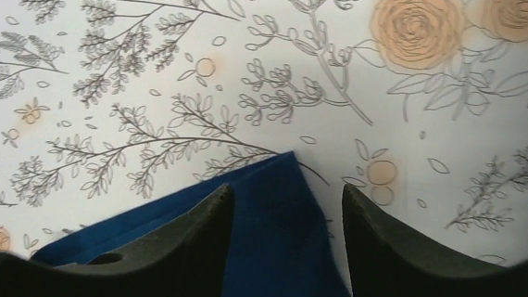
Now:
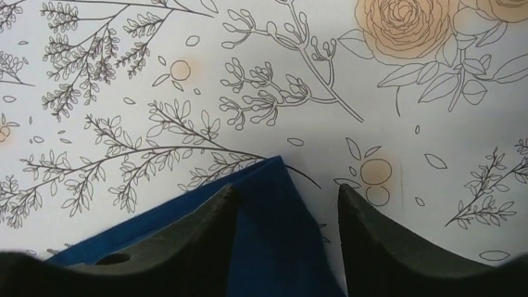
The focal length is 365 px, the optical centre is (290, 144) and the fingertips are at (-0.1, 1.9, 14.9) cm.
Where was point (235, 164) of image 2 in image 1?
[250, 158]
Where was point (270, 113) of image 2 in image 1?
[285, 112]
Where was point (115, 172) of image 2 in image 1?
[135, 158]
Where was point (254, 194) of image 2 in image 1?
[266, 187]
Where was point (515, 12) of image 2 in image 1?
[517, 33]
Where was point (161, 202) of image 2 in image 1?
[176, 190]
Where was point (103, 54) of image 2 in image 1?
[135, 48]
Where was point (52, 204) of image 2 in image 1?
[72, 186]
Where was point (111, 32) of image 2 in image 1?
[144, 29]
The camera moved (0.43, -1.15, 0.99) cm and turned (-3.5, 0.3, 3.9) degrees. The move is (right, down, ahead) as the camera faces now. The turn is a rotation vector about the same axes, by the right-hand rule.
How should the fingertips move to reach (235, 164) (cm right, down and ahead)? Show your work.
Same point in image 1: (250, 158)
Lens distortion: small
With the camera's turn undone = (250, 158) rotated by (3.5, -0.3, -3.9) degrees = (248, 138)
Disparity in y = 138 − 164 = -26 px
Pixels from centre = 138 − 144 = -6 px
Depth = (focal length × move down − pixels from centre × move ahead) / disparity = (365 × (-1.15) − (-6) × 0.99) / (-26) = (-419.75 − (-5.94)) / (-26) = -413.81 / (-26) = 15.9 cm
Right of the camera = (x − centre x) × depth / focal length = (235 − 290) × 15.9 / 365 = -2.4 cm
Down from the camera = (y − centre y) × depth / focal length = (164 − 144) × 15.9 / 365 = 0.9 cm
From the fingertips = (right, down, depth) − fingertips = (-2.4, 0.9, 15.9) − (-0.1, 1.9, 14.9) = (-2.3, -1.0, 1.0) cm
If I closed now, would that point be between the fingertips? maybe
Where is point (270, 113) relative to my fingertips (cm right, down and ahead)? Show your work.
Same point in image 1: (285, 112)
Lens distortion: small
With the camera's turn undone = (285, 112) rotated by (3.5, -0.3, -3.9) degrees = (280, 90)
Disparity in y = 90 − 113 = -23 px
Pixels from centre = 90 − 144 = -54 px
Depth = (focal length × move down − pixels from centre × move ahead) / disparity = (365 × (-1.15) − (-54) × 0.99) / (-23) = (-419.75 − (-53.46)) / (-23) = -366.29 / (-23) = 15.9 cm
Right of the camera = (x − centre x) × depth / focal length = (270 − 290) × 15.9 / 365 = -0.9 cm
Down from the camera = (y − centre y) × depth / focal length = (113 − 144) × 15.9 / 365 = -1.4 cm
From the fingertips = (right, down, depth) − fingertips = (-0.9, -1.4, 15.9) − (-0.1, 1.9, 14.9) = (-0.8, -3.3, 1.0) cm
If I closed now, would that point be between the fingertips? no
